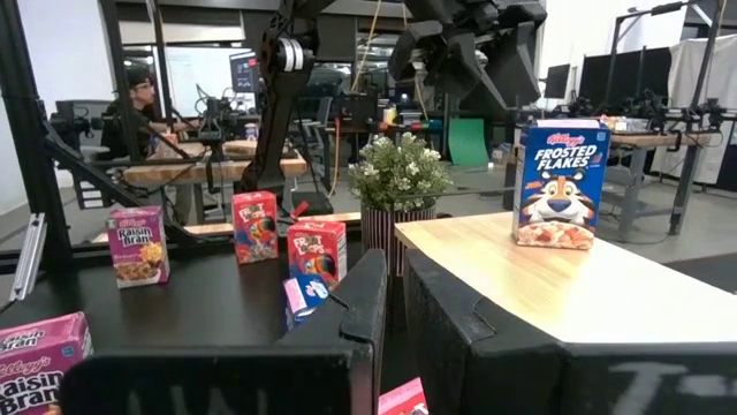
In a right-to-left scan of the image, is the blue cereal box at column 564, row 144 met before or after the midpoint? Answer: before
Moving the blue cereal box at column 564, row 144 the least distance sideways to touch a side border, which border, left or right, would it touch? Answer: right
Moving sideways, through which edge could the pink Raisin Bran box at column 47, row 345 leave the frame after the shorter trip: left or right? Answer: left
